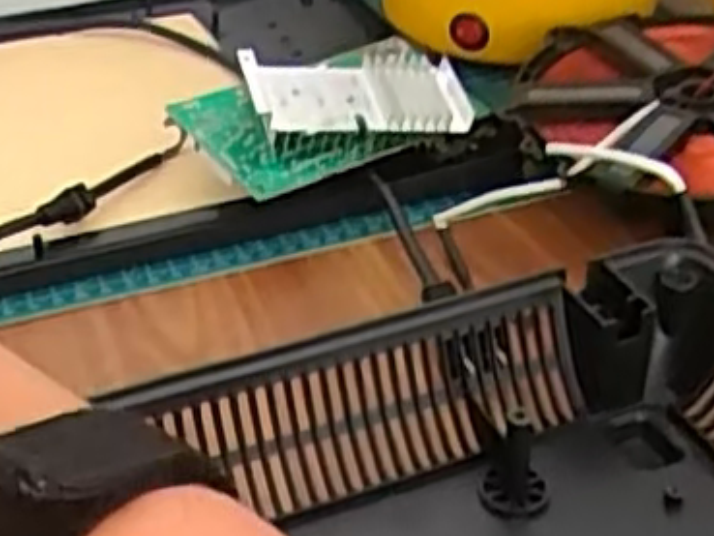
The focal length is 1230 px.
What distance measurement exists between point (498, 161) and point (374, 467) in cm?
19.8

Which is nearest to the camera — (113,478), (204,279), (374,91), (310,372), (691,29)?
(113,478)

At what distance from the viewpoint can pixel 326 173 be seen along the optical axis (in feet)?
1.780

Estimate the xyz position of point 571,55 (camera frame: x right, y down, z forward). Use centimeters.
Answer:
(10.6, -10.5, 60.6)

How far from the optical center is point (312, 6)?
77.9 centimetres

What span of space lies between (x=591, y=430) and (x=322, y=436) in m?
0.092

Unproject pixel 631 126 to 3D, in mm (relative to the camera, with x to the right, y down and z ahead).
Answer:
(119, -62, 539)

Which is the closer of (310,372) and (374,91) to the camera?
(310,372)

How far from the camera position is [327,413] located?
394 millimetres

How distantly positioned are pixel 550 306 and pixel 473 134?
16.8 cm

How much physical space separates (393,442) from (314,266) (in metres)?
0.137

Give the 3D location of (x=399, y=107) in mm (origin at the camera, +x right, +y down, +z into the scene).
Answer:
(19, -71, 546)

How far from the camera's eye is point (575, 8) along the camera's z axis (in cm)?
66.0

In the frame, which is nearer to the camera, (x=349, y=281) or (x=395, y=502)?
(x=395, y=502)

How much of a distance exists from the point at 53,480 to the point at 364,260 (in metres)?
0.342

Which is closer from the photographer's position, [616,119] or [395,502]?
[395,502]

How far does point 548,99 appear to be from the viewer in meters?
0.568

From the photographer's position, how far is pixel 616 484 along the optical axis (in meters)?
0.399

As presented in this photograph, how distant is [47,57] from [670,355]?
0.429 m

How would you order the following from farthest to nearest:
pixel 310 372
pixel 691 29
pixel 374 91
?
1. pixel 691 29
2. pixel 374 91
3. pixel 310 372

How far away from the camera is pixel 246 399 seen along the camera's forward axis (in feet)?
1.253

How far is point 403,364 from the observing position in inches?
15.91

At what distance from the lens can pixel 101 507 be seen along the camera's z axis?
207 mm
